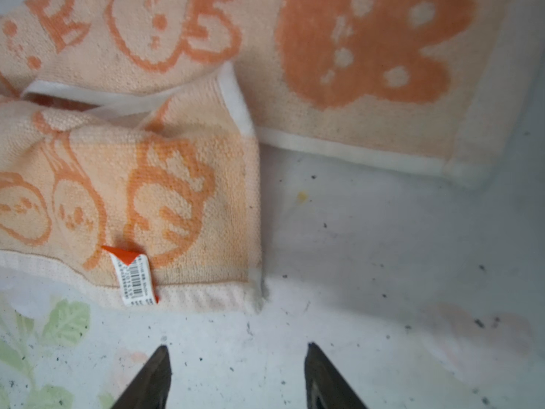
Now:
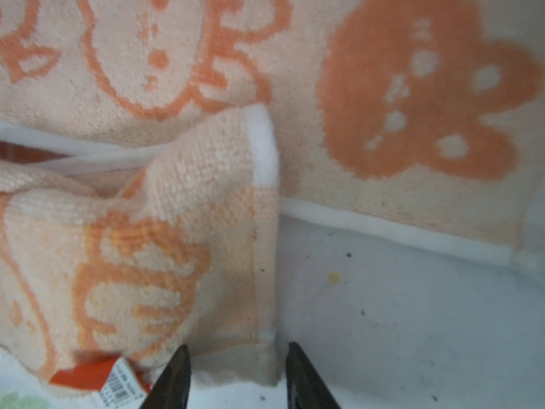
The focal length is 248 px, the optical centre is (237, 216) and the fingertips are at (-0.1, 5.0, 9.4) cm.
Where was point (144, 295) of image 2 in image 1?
[168, 198]
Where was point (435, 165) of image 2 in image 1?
[380, 94]
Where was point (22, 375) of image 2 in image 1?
[71, 278]
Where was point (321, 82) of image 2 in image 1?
[278, 28]
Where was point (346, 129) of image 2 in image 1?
[301, 65]
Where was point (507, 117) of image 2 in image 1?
[443, 48]
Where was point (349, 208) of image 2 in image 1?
[310, 134]
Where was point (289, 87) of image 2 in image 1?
[254, 34]
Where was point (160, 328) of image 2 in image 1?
[175, 237]
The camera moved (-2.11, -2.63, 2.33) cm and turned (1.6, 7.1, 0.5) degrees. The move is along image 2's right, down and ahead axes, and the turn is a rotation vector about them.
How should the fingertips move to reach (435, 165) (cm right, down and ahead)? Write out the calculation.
In image 1: (380, 94)
Lens distortion: small
Corrected for the turn = (380, 94) rotated by (-1.6, -7.1, -0.5) degrees = (339, 108)
Parallax in x = 339 − 435 = -96 px
Pixels from centre = 339 − 237 = 102 px
Depth = (focal length × move right − pixels from centre × move ahead) / parallax = (248 × (-2.11) − 102 × 2.33) / (-96) = (-523.28 − 237.66) / (-96) = -760.94 / (-96) = 7.9 cm
Right of the camera = (x − centre x) × depth / focal length = (435 − 237) × 7.9 / 248 = 6.3 cm
Down from the camera = (y − centre y) × depth / focal length = (165 − 216) × 7.9 / 248 = -1.6 cm
From the fingertips = (right, down, depth) − fingertips = (6.3, -1.6, 7.9) − (-0.1, 5.0, 9.4) = (6.4, -6.6, -1.5) cm
Is that point where the fingertips would close? no
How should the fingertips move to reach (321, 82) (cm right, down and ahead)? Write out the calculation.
In image 1: (278, 28)
Lens distortion: small
Corrected for the turn = (278, 28) rotated by (-1.6, -7.1, -0.5) degrees = (245, 41)
Parallax in x = 245 − 321 = -76 px
Pixels from centre = 245 − 237 = 8 px
Depth = (focal length × move right − pixels from centre × move ahead) / parallax = (248 × (-2.11) − 8 × 2.33) / (-76) = (-523.28 − 18.64) / (-76) = -541.92 / (-76) = 7.1 cm
Right of the camera ≈ 2.4 cm
Down from the camera ≈ -3.6 cm
From the fingertips = (right, down, depth) − fingertips = (2.4, -3.6, 7.1) − (-0.1, 5.0, 9.4) = (2.5, -8.6, -2.3) cm
Is that point where the fingertips would close? no
